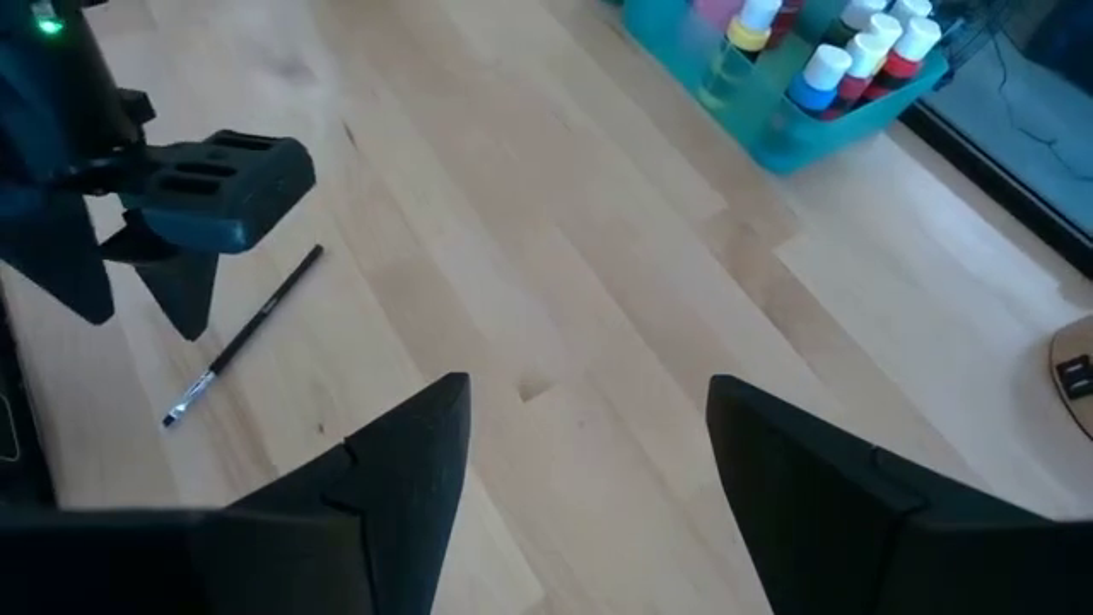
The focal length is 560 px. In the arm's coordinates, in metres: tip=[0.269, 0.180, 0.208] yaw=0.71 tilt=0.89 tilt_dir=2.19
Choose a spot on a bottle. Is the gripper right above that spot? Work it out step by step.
Bottle: pixel (748, 26)
Spot straight below the gripper: (518, 542)
Error right in the image ≈ 0.171 m
Error up in the image ≈ 0.377 m
Image right, in the arm's axes = (cos(yaw), sin(yaw)) = (cos(0.71), sin(0.71)) = (0.758, 0.652)
Image up, in the arm's axes = (-sin(yaw), cos(yaw)) = (-0.652, 0.758)
Move = error right × image right + error up × image up = 0.171 × (0.758, 0.652) + 0.377 × (-0.652, 0.758) = (-0.116, 0.397) m
Goal = tip + move = (0.269, 0.180) + (-0.116, 0.397) = (0.153, 0.577) m
Distance to move = √((-0.116)² + 0.397²) = 0.414 m
Lined up (within 0.02 m)? 0.414 ≥ 0.02, so no
